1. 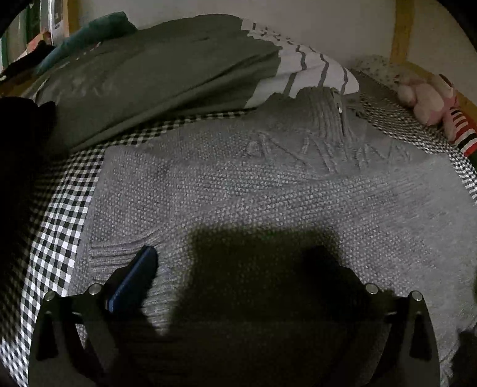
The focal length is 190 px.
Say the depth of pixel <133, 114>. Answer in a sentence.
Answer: The range from the camera to pixel <133, 114> is 21.9 centimeters.
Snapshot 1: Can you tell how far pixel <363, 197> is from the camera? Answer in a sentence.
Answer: The z-distance from the camera to pixel <363, 197> is 13.0 centimeters.
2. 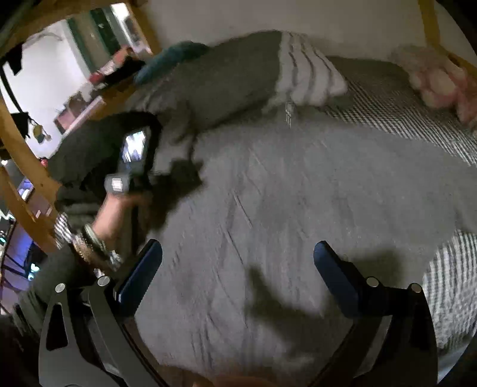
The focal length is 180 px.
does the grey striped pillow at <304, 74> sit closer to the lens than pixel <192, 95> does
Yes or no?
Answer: yes
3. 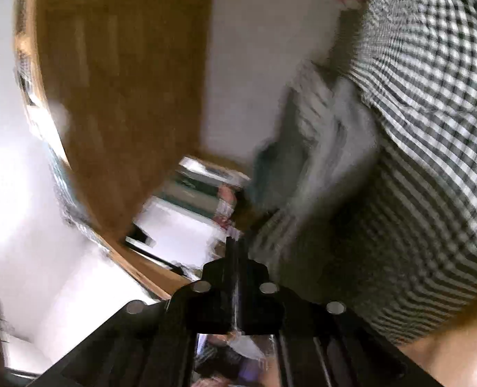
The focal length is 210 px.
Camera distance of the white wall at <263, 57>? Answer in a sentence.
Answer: Along the camera's viewing axis, the white wall at <263, 57> is 124.4 centimeters out.
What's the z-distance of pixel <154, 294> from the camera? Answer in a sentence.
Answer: From the lens, pixel <154, 294> is about 106.3 centimeters away.
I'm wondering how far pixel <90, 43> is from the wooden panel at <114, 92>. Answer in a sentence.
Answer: The vector from the wooden panel at <114, 92> to pixel <90, 43> has a length of 30.2 centimeters.
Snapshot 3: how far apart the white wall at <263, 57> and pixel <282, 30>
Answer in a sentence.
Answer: The distance of the white wall at <263, 57> from pixel <282, 30> is about 24.0 centimeters.
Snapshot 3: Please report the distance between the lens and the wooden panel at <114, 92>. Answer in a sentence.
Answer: From the lens, the wooden panel at <114, 92> is about 80.2 centimeters away.
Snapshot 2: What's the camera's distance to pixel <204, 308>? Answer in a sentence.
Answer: The estimated depth of pixel <204, 308> from the camera is 19.5 centimeters.
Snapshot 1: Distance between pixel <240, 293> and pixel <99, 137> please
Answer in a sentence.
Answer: The 3D distance between pixel <240, 293> and pixel <99, 137> comes to 27.9 centimeters.
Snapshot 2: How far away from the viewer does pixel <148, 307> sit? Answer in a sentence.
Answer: In camera coordinates, pixel <148, 307> has a depth of 21.5 centimeters.
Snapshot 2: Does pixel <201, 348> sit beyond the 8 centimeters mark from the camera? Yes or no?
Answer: yes
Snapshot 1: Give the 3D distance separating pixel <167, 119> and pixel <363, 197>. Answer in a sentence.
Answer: The actual distance between pixel <167, 119> and pixel <363, 197> is close to 26.3 centimeters.
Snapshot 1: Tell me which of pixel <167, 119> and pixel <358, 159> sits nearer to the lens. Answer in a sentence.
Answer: Of pixel <167, 119> and pixel <358, 159>, nearest the camera position is pixel <358, 159>.
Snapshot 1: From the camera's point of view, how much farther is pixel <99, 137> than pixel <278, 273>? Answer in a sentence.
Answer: Seen from the camera, pixel <99, 137> lies further off than pixel <278, 273> by about 11.8 centimeters.
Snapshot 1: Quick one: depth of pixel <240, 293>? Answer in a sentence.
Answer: Pixel <240, 293> appears at a camera distance of 9.4 centimeters.
